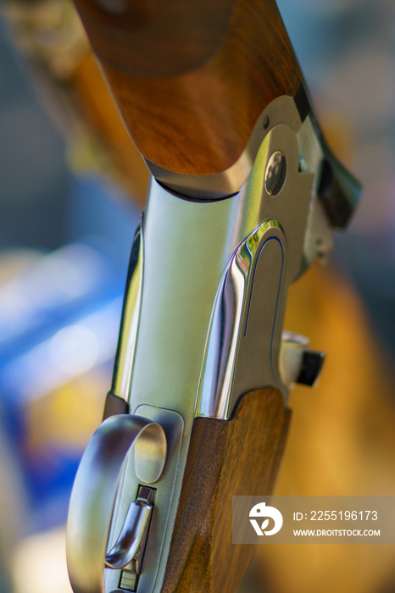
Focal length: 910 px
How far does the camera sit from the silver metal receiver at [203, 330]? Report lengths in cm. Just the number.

27.3

